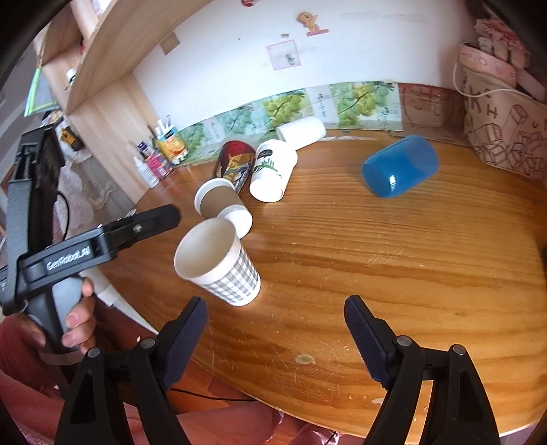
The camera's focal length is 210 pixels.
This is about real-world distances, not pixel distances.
Measured point to point, the spot at <394, 118> and the spot at <275, 66> are 11.9 inches apart.
Comparing the spot at <229, 91> and the spot at <337, 307>, the more distant object is the spot at <229, 91>.
The spot at <275, 66> lies at roughly 14.7 inches from the camera.
The camera is separated from the spot at <256, 243> by 11.3 inches.
From the viewpoint of this photo, the spot at <403, 283> is 7.2 inches away.
Measured from the camera, the spot at <394, 118> is 14.4 inches away.
The spot at <229, 91> and the spot at <416, 319> sit about 25.0 inches from each other.
